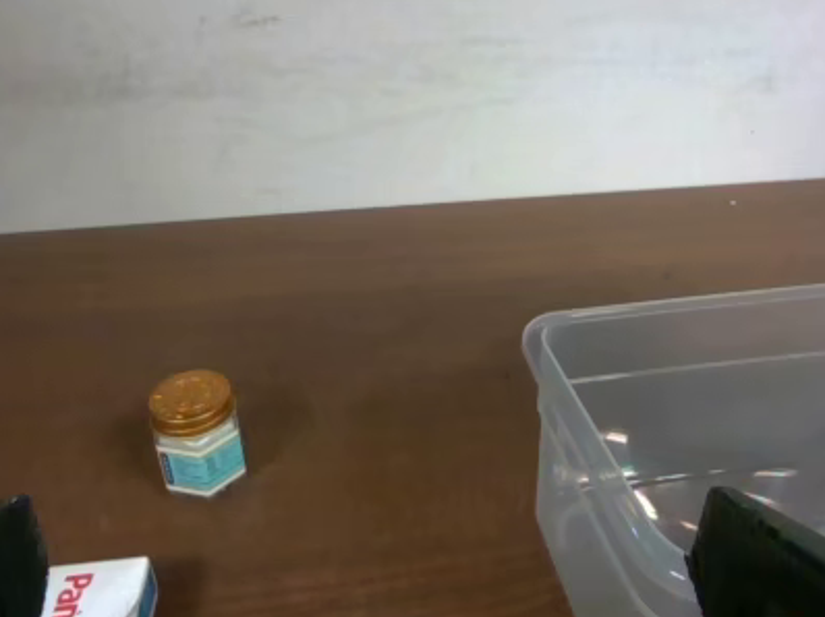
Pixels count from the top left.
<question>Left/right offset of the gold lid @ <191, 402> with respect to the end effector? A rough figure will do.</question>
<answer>0.08 m left</answer>
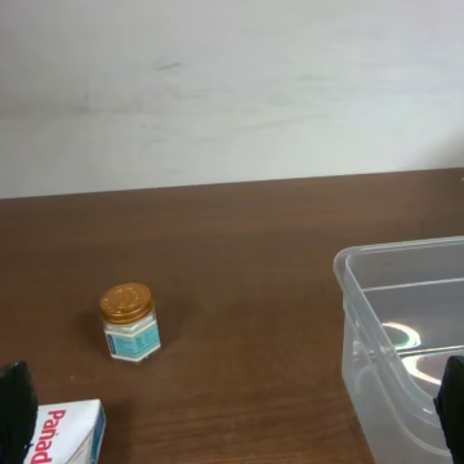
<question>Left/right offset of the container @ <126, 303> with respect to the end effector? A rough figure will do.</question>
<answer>0.08 m left</answer>
